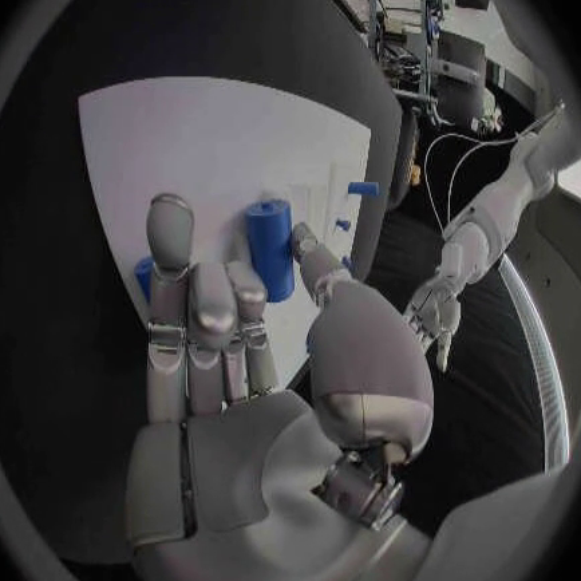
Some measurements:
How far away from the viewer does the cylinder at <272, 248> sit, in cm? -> Estimated at 12.5 cm.
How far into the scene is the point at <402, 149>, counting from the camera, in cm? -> Approximately 103.8 cm.
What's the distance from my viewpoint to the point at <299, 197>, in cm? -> Roughly 17.2 cm.
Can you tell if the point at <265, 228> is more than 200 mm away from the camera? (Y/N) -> N.
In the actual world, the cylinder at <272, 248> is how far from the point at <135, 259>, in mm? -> It's about 89 mm.
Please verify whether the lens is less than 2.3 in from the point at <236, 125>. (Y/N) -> N.
